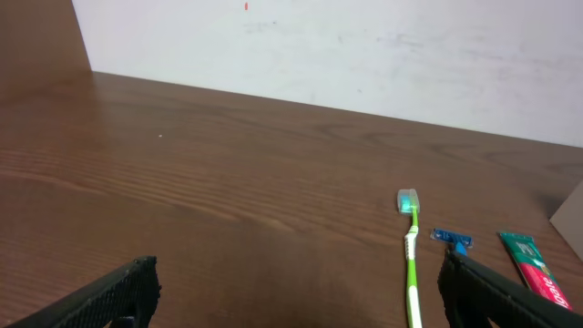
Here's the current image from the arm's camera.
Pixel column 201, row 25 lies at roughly 0.569 m from the camera.
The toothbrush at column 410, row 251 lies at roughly 0.299 m from the camera.
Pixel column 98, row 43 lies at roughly 0.625 m from the camera.
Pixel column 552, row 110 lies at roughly 0.544 m from the camera.
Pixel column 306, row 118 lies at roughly 0.557 m from the camera.
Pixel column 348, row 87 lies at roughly 0.584 m from the camera.
